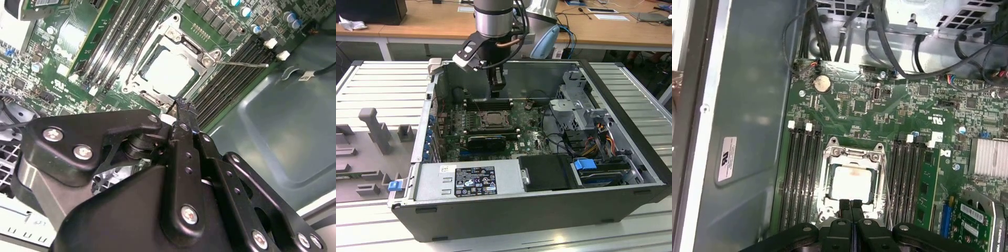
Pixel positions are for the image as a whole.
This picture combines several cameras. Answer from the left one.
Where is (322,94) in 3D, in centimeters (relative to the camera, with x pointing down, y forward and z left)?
(-2.6, 17.0, -12.9)

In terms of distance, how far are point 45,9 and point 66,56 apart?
0.201 ft

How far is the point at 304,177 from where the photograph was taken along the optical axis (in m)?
0.15

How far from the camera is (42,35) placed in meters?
0.21

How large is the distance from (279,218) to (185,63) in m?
0.17

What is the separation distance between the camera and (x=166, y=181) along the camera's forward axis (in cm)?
7.7

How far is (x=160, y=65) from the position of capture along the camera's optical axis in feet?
0.72

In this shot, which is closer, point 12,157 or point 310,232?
point 310,232

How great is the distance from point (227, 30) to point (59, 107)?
0.691 feet

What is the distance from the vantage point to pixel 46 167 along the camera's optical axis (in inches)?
2.60

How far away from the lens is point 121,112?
0.339 ft

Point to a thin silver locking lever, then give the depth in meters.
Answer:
[244,64], 0.221 meters

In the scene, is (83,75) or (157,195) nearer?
(157,195)

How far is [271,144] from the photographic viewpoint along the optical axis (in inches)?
7.36

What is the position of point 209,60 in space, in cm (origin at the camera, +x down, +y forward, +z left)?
(-6.8, 21.9, -4.4)

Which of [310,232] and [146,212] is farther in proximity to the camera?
[310,232]

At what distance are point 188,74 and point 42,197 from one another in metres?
0.19

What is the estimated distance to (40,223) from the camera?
0.25 meters
